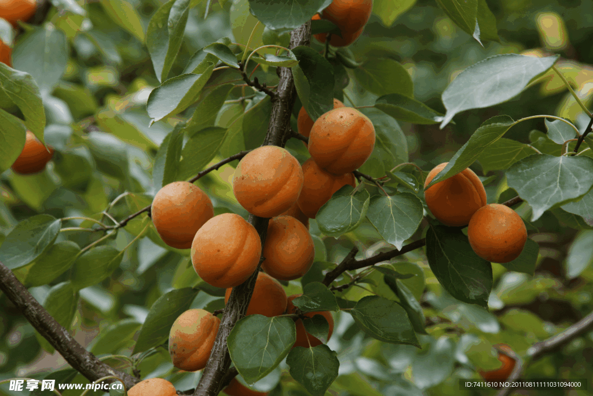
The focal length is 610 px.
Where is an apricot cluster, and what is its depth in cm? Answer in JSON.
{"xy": [476, 214], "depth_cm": 41.0}
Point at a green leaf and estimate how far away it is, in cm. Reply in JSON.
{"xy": [491, 82], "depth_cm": 32.3}
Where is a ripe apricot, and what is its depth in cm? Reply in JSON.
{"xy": [226, 250], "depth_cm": 37.5}
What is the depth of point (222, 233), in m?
0.38
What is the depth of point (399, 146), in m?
0.52
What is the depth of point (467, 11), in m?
0.40
